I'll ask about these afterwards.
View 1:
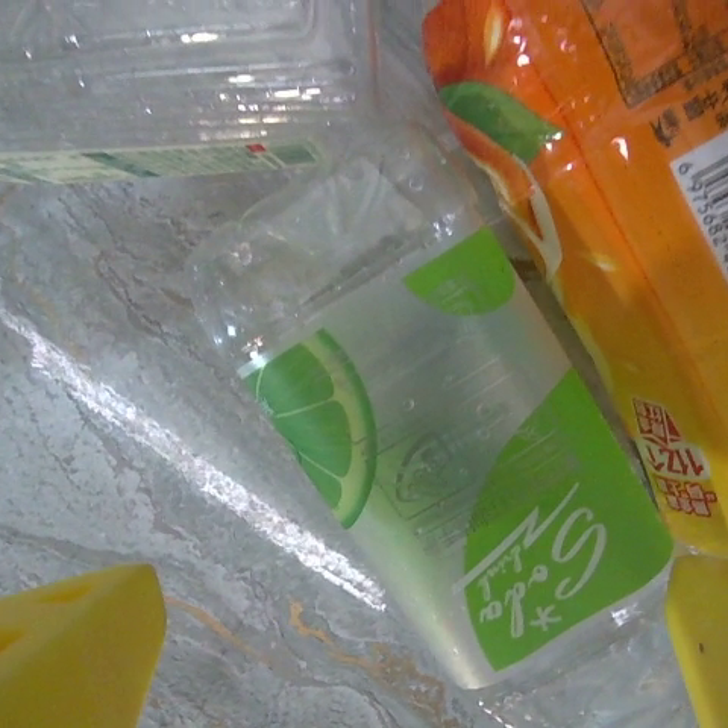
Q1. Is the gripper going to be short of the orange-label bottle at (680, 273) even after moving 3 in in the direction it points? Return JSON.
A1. {"answer": false}

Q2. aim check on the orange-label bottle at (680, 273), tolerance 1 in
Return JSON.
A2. {"answer": false}

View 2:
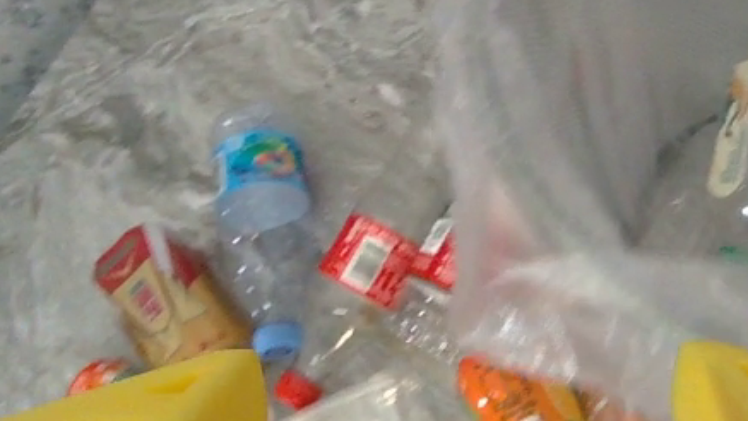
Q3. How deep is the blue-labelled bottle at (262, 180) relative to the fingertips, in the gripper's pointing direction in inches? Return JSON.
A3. {"answer_in": 14.1}

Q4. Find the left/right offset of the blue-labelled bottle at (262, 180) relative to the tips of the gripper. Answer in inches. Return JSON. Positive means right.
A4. {"right_in": -5.7}

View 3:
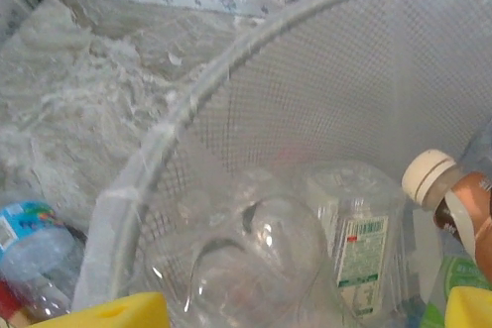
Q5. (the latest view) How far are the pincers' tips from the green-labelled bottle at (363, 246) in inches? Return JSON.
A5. {"answer_in": 4.6}

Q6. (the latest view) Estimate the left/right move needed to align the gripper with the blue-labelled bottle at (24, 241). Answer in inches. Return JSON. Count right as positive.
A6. {"right_in": -11.1}

